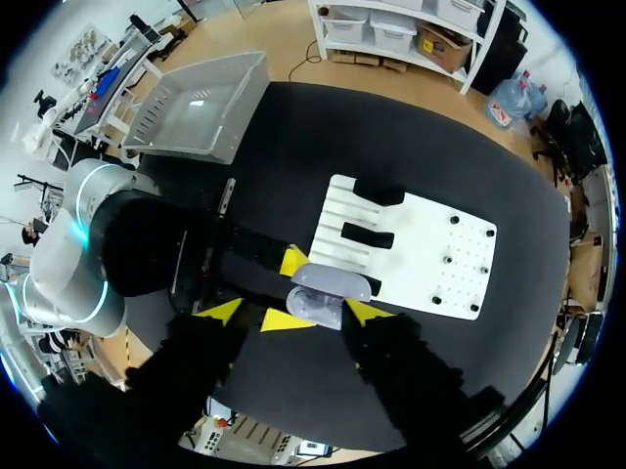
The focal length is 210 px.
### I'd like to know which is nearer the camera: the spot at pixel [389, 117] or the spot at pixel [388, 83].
the spot at pixel [389, 117]

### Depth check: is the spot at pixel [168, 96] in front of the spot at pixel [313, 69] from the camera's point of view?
yes

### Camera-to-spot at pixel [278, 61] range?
51.3 inches

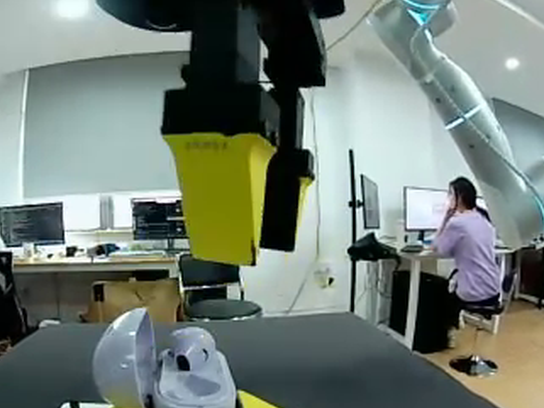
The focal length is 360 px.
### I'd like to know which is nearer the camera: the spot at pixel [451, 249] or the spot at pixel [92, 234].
the spot at pixel [451, 249]

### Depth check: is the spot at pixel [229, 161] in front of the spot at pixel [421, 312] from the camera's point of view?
yes

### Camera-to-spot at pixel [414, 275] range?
93.9 inches

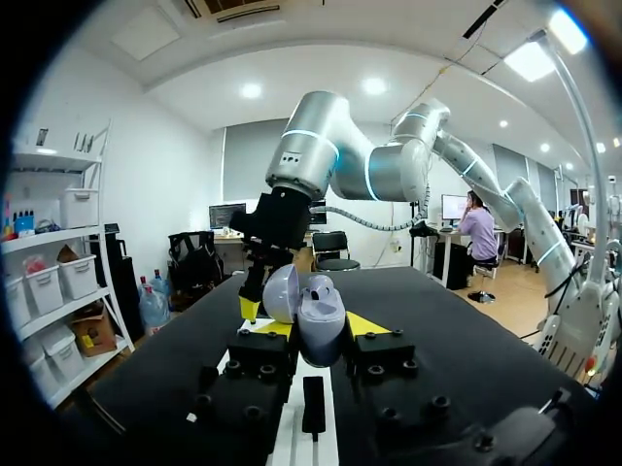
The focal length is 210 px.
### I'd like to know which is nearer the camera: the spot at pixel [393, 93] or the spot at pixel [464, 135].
the spot at pixel [393, 93]

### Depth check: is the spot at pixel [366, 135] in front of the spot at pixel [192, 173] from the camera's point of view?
no

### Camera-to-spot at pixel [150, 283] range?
55.2 inches

